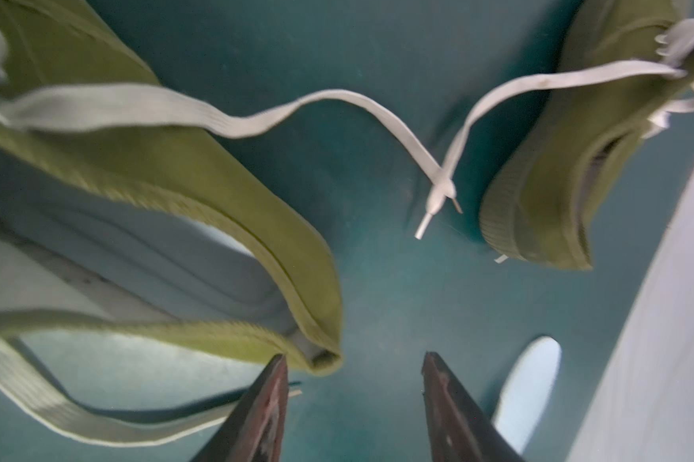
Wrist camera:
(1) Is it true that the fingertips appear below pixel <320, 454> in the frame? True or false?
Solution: False.
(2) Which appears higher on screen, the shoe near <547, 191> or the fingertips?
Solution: The shoe near <547, 191>.
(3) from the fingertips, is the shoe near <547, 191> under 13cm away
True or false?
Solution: False.
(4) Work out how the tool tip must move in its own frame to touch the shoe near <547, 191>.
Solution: 14.1cm right, 2.1cm up, 11.7cm forward.
